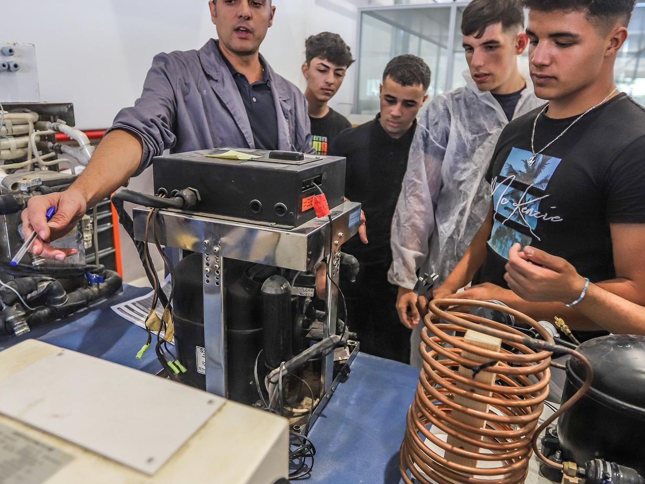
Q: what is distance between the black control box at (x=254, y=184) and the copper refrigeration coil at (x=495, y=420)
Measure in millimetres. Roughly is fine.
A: 515 millimetres.
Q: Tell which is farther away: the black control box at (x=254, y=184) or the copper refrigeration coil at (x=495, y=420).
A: The black control box.
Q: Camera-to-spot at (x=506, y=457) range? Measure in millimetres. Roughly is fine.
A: 804 millimetres.
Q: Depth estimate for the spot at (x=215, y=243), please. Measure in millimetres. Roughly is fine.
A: 926 millimetres.
